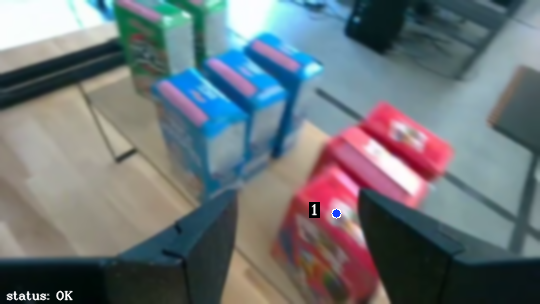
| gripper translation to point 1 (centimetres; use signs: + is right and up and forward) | (3, -4, 5) |
